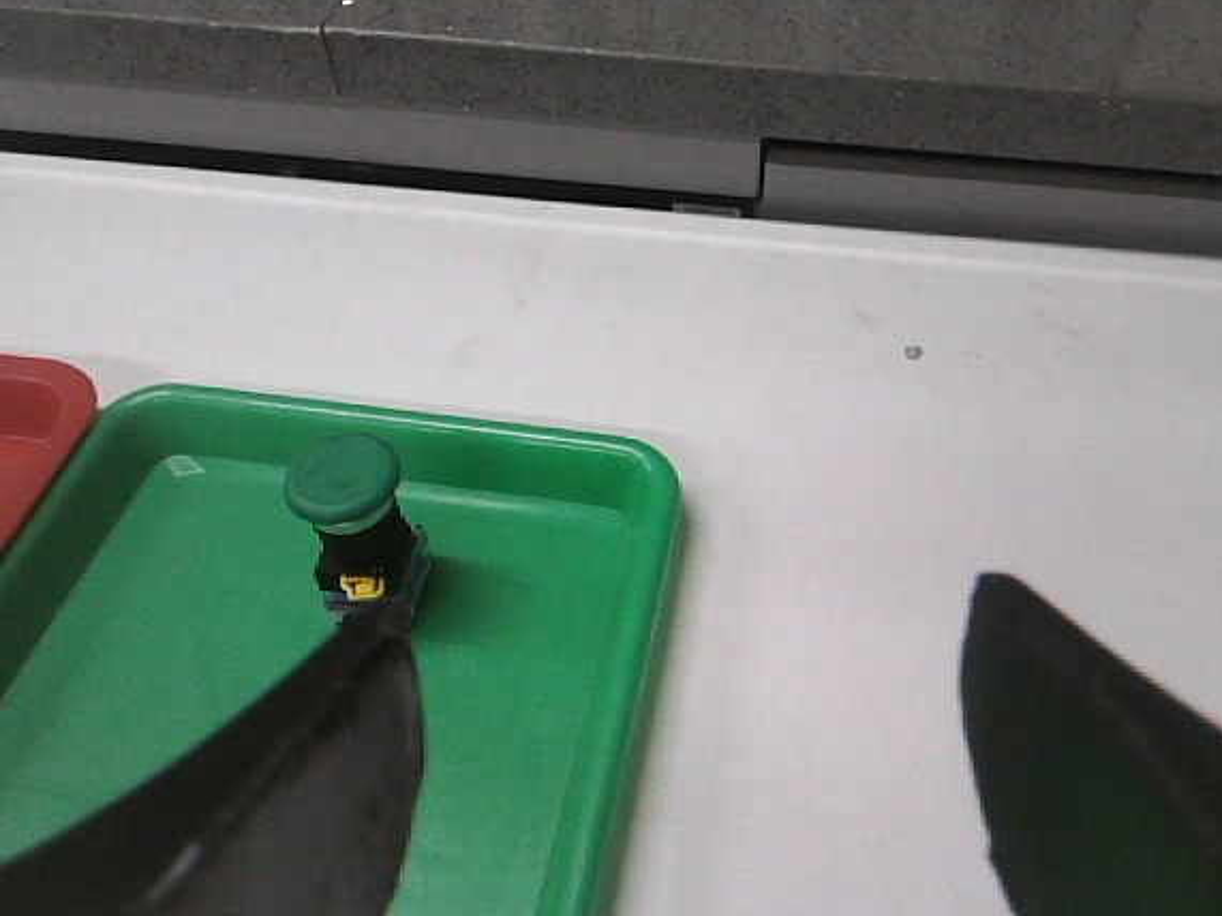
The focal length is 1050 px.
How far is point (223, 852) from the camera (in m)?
0.076
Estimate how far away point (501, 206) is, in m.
0.593
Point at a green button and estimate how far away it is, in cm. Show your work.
Location: (339, 486)
Opposite edges: (285, 483), (396, 483)
Size in pixels = 396 - 285 = 111 px
True size ~ 3.7 cm
Distance = focal length * true size / size in pixels = 1050 * 3.7 / 111 = 35.0 cm
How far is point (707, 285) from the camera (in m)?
0.548
